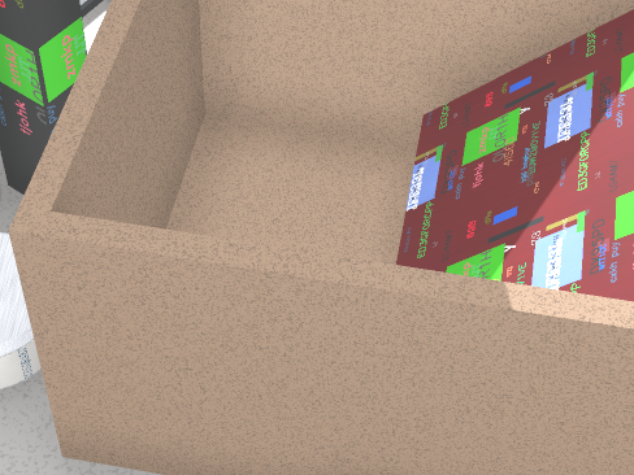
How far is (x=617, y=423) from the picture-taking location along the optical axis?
0.527 metres

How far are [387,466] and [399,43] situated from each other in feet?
0.826

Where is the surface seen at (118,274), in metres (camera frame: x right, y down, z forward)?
(-0.079, 0.015, 0.511)

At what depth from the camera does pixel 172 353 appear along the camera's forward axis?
21.52 inches

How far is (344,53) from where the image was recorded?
731 millimetres

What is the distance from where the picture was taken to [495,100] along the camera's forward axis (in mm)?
691

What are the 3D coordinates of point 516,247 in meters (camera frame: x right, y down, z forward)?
(0.093, 0.005, 0.601)

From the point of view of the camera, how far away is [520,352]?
0.503 metres

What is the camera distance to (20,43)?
0.639 metres

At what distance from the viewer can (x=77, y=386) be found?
0.580 meters

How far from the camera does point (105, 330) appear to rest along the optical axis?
542 millimetres
